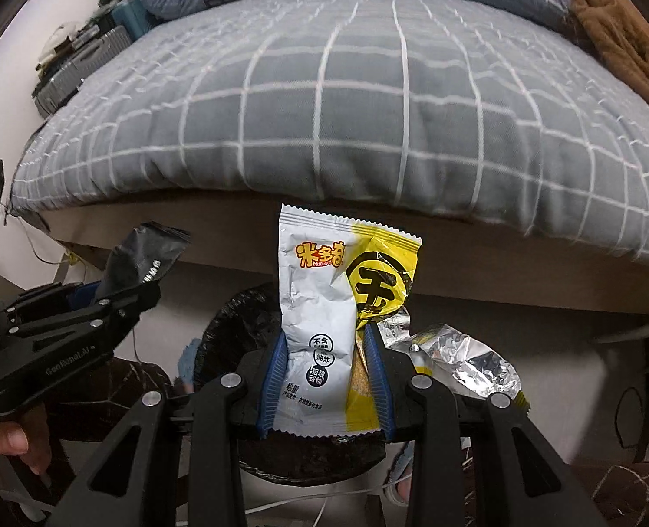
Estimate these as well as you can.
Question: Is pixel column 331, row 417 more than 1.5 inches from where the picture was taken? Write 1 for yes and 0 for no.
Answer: 1

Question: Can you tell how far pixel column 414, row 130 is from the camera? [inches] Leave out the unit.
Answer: 5.1

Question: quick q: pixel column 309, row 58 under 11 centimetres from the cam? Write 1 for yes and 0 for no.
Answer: 0

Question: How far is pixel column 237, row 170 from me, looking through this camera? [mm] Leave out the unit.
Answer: 159

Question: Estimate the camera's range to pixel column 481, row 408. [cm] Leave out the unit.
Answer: 6.3

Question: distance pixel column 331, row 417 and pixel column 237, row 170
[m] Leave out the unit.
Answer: 0.149

